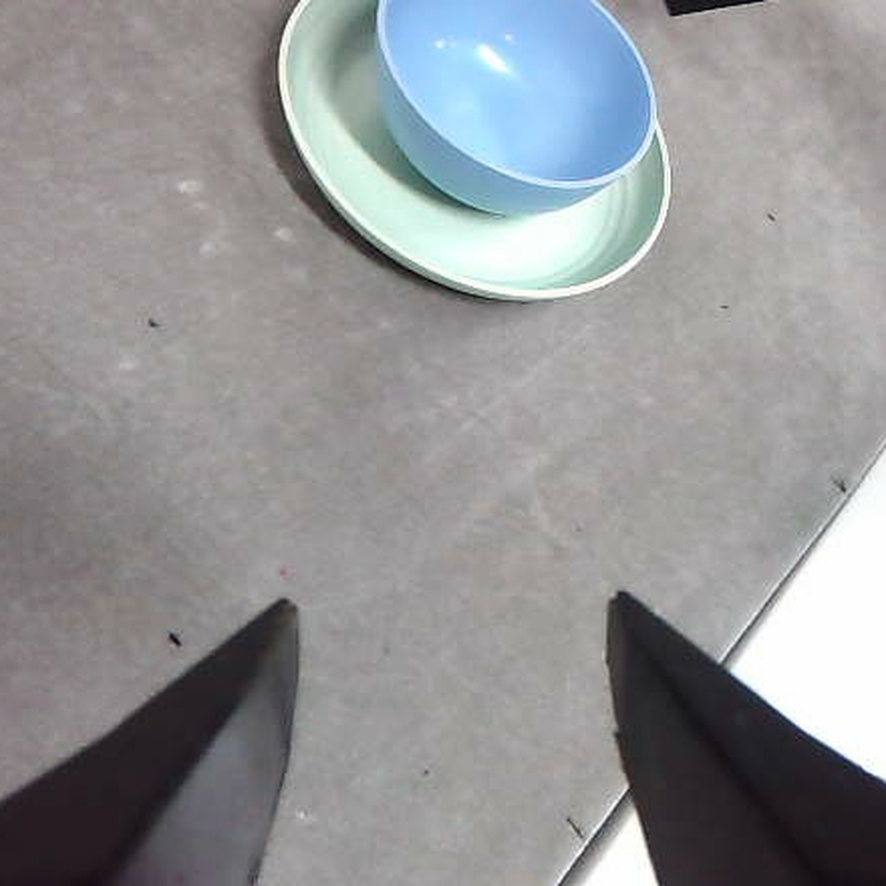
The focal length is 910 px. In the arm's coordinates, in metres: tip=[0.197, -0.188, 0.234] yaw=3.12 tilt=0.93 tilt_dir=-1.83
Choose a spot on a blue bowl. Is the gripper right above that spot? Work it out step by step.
Blue bowl: pixel (514, 85)
Going straight down, the gripper lands at: (259, 817)
Error right in the image ~ 0.089 m
Error up in the image ~ 0.345 m
Image right, in the arm's axes = (cos(yaw), sin(yaw)) = (cos(3.12), sin(3.12)) = (-1.000, 0.022)
Image up, in the arm's axes = (-sin(yaw), cos(yaw)) = (-0.022, -1.000)
Move = error right * image right + error up * image up = 0.089 * (-1.000, 0.022) + 0.345 * (-0.022, -1.000) = (-0.097, -0.343) m
New position = tip + move = (0.197, -0.188) + (-0.097, -0.343) = (0.100, -0.531) m
Distance to move = sqrt((-0.097)**2 + (-0.343)**2) = 0.356 m
Lined up (within 0.02 m)? 0.356 >= 0.02, so no
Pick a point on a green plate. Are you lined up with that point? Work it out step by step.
Green plate: pixel (572, 250)
Going straight down, the gripper lands at: (259, 817)
Error right in the image ~ 0.123 m
Error up in the image ~ 0.260 m
Image right, in the arm's axes = (cos(yaw), sin(yaw)) = (cos(3.12), sin(3.12)) = (-1.000, 0.022)
Image up, in the arm's axes = (-sin(yaw), cos(yaw)) = (-0.022, -1.000)
Move = error right * image right + error up * image up = 0.123 * (-1.000, 0.022) + 0.260 * (-0.022, -1.000) = (-0.129, -0.257) m
New position = tip + move = (0.197, -0.188) + (-0.129, -0.257) = (0.068, -0.445) m
Distance to move = sqrt((-0.129)**2 + (-0.257)**2) = 0.288 m
Lined up (within 0.02 m)? 0.288 >= 0.02, so no
